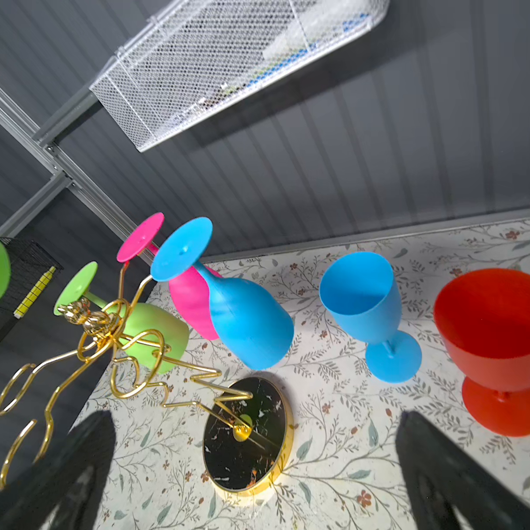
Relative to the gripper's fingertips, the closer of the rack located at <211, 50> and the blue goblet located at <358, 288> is the blue goblet.
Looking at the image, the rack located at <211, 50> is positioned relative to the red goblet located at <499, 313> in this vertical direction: up.
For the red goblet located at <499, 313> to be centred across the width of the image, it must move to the left.
